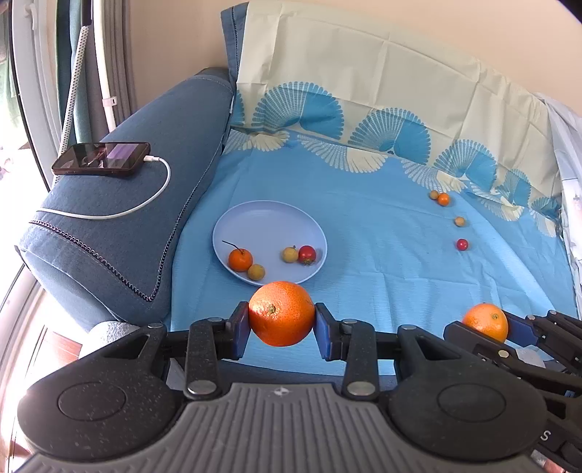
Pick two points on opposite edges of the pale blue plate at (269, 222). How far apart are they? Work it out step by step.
Physical span ≈ 19.9 cm
Opposite edges: (213, 245), (326, 239)
Span in the image = √((326 − 213)² + (245 − 239)²) = 113 px
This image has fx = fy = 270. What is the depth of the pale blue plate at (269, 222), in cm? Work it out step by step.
Depth = focal length × physical span ÷ span in the image = 270 × 19.9 ÷ 113 = 47.5 cm
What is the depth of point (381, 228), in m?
0.568
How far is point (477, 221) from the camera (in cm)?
62.4
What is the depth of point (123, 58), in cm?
69.6
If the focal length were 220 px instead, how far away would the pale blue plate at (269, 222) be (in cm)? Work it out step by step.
Depth = focal length × physical span ÷ span in the image = 220 × 19.9 ÷ 113 = 38.7 cm
